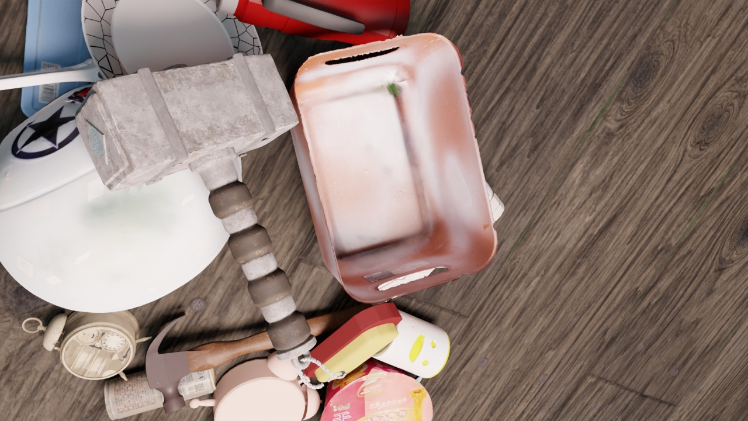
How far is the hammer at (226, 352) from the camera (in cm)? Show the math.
Edge pixels: (164, 408), (367, 304)
Actual size across the line of sight ≈ 31.9 cm
Apparent size = √((367 − 164)² + (408 − 304)²) = 228 px
Focal length ≈ 540 px
Distance = focal length × actual size / apparent size = 540 × 31.9 / 228 = 75.6 cm
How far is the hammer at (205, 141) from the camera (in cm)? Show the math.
Edge pixels: (258, 54), (315, 389)
Actual size across the line of sight ≈ 31.3 cm
Apparent size = √((315 − 258)² + (389 − 54)²) = 340 px
Distance = focal length × actual size / apparent size = 540 × 31.3 / 340 = 49.7 cm
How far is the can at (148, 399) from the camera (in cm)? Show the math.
Edge pixels: (104, 401), (214, 372)
Actual size across the line of sight ≈ 15.5 cm
Apparent size = √((214 − 104)² + (401 − 372)²) = 114 px
Distance = focal length × actual size / apparent size = 540 × 15.5 / 114 = 73.4 cm
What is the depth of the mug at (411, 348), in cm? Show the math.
Edge pixels: (386, 346), (442, 369)
Actual size across the line of sight ≈ 9.4 cm
Apparent size = √((442 − 386)² + (369 − 346)²) = 61 px
Distance = focal length × actual size / apparent size = 540 × 9.4 / 61 = 83.2 cm
